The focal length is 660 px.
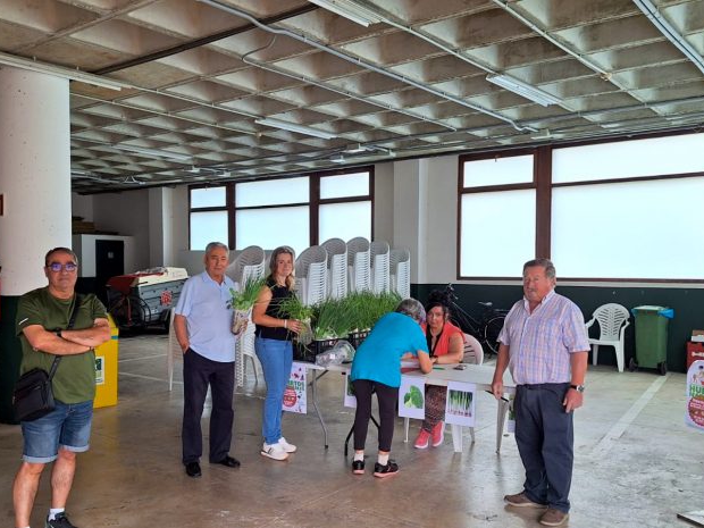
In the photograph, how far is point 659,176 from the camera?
9.25m

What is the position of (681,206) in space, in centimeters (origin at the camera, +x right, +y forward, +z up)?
(445, 913, 78)

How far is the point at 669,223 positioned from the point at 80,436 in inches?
333

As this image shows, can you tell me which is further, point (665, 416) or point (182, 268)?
point (182, 268)

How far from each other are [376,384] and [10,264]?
3374mm

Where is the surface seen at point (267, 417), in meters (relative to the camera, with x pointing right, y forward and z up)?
(-0.62, 4.74, -1.11)

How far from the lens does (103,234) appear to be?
600 inches

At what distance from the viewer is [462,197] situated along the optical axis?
36.0 feet

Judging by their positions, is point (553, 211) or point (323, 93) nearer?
point (323, 93)

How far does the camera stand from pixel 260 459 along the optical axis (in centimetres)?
478

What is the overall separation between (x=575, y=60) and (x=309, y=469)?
4.70 m

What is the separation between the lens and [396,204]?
1137cm

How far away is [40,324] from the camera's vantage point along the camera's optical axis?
2903 millimetres

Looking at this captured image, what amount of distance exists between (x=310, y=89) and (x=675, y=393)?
17.6ft

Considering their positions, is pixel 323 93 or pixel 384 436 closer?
pixel 384 436

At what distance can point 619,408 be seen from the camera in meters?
6.78

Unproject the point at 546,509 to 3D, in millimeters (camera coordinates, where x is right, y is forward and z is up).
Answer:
(1143, 3934, -1444)

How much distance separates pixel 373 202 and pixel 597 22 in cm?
695

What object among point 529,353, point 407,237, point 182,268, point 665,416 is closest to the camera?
point 529,353

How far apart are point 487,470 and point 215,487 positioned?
74.3 inches

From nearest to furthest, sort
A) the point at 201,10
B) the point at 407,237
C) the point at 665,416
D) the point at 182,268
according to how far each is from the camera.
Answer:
the point at 201,10 < the point at 665,416 < the point at 407,237 < the point at 182,268

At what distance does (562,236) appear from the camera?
10.1 metres

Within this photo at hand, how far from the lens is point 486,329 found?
10254mm
